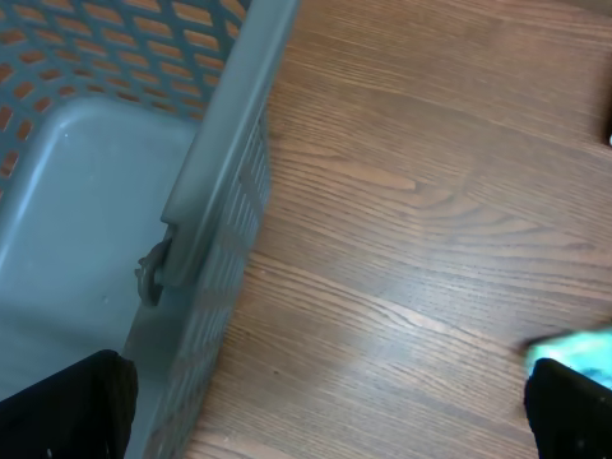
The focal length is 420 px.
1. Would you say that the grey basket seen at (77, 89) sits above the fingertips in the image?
yes
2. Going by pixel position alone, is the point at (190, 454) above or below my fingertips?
below
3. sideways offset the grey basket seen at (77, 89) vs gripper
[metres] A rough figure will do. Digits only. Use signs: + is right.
-0.24
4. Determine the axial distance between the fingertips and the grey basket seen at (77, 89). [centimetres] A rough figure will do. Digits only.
34
